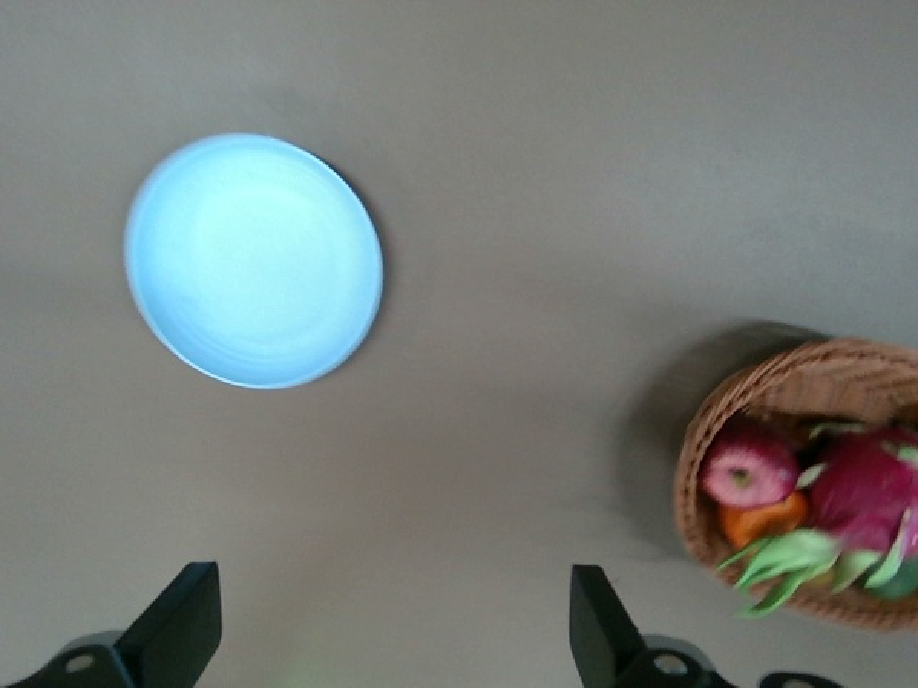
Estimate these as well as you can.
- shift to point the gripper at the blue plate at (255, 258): 13.6 cm to the left, 12.9 cm up
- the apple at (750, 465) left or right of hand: right
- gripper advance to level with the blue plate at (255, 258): 33.5 cm
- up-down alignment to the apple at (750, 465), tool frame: 3.4 cm down
